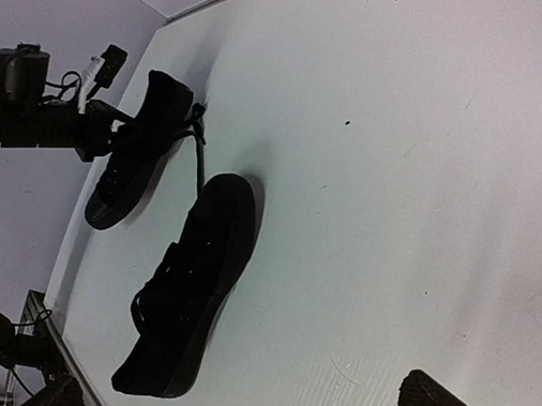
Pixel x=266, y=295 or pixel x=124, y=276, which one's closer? Pixel x=266, y=295.
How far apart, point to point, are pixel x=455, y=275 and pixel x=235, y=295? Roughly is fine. 21 cm.
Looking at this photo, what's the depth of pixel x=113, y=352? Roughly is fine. 46 cm.
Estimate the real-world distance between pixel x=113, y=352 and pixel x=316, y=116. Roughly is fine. 42 cm.
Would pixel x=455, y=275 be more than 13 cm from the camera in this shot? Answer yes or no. Yes.
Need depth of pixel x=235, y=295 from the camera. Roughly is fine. 36 cm.
